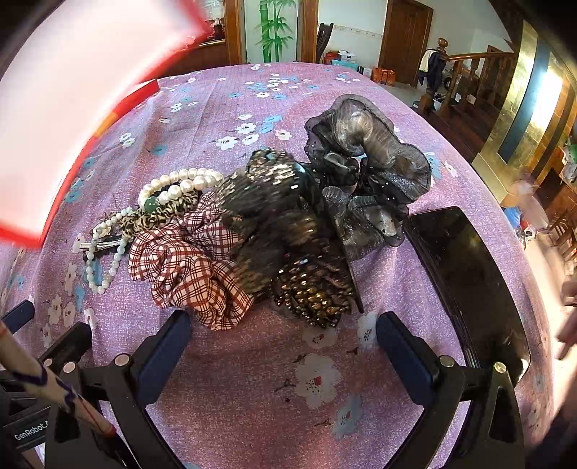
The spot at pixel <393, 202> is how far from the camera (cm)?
~11.7 centimeters

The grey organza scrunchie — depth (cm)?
~12.3 centimeters

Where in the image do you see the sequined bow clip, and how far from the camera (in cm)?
<285, 235>, 8.7 centimeters

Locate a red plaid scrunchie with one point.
<188, 263>

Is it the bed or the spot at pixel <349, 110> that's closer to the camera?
not visible

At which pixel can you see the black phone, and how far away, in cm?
<469, 274>, 11.7 centimeters

